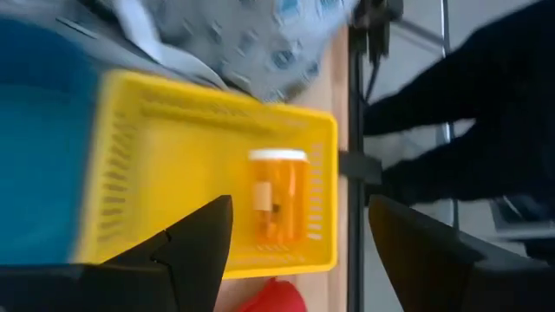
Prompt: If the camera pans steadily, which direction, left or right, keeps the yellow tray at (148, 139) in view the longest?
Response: left

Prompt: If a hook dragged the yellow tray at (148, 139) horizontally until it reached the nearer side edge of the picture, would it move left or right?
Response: left

